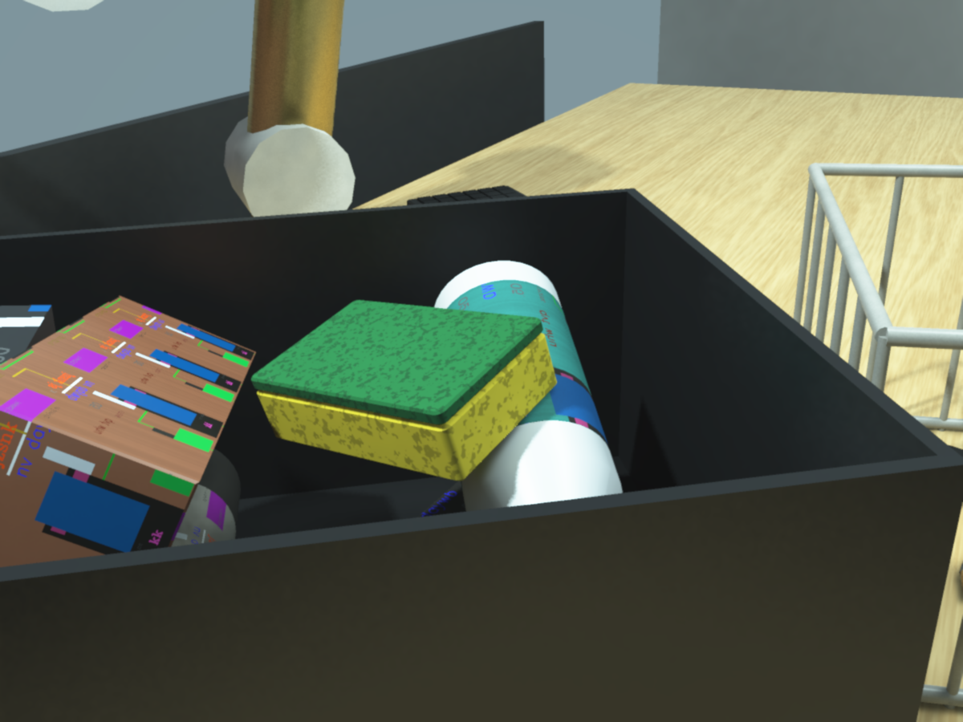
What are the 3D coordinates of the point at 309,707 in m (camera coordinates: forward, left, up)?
(0.257, 0.046, -0.093)

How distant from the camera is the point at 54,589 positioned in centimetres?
22.9

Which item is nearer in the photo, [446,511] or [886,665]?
[886,665]

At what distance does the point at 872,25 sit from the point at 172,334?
3.768 metres

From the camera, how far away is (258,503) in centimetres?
55.8

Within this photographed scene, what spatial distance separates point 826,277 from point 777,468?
0.527ft

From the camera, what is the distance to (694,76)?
192.79 inches

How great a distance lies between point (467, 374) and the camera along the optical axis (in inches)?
14.00

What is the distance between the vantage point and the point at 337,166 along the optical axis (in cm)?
86.6

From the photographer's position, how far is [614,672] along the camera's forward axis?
27.0cm

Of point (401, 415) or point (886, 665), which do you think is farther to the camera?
point (401, 415)

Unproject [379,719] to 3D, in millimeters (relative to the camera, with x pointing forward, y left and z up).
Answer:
(263, 28, -99)

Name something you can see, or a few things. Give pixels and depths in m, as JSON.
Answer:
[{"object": "box", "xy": [109, 432], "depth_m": 0.286}]

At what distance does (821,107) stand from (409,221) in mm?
1308

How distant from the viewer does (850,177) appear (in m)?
1.192

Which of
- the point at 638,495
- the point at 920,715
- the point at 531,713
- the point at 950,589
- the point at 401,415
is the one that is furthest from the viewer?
the point at 950,589

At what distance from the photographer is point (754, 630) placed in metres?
0.272

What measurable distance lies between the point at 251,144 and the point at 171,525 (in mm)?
628
